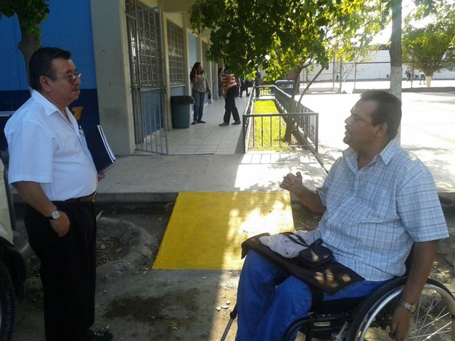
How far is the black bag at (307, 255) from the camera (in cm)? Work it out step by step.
Edge pixels: (282, 233), (333, 261)
Physical size ≈ 30.7 cm
Apparent size = √((333 - 282)² + (261 - 233)²) = 58 px
Focal length ≈ 450 px
Depth = focal length × physical size / apparent size = 450 × 30.7 / 58 = 238.2 cm
